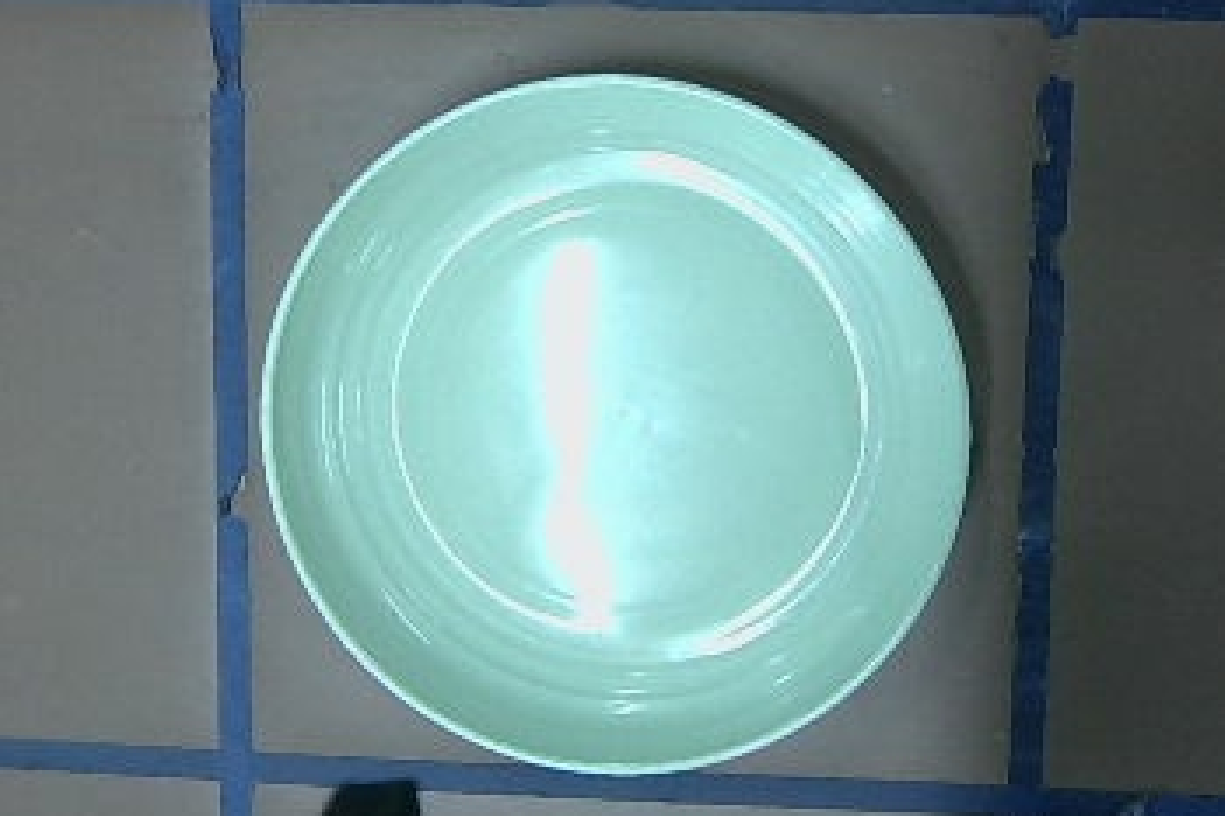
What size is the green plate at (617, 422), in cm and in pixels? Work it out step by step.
True span: about 20.3 cm
Edges: (260, 423), (971, 423)
Apparent span = 971 - 260 = 711 px
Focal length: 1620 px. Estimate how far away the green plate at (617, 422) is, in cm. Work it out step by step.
Distance from the camera = focal length * true span / apparent span = 1620 * 20.3 / 711 = 46.3 cm
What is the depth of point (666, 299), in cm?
47.2
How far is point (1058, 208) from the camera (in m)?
0.468
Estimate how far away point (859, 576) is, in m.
0.474
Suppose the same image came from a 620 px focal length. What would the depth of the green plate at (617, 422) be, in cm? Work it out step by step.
Distance from the camera = focal length * true span / apparent span = 620 * 20.3 / 711 = 17.7 cm
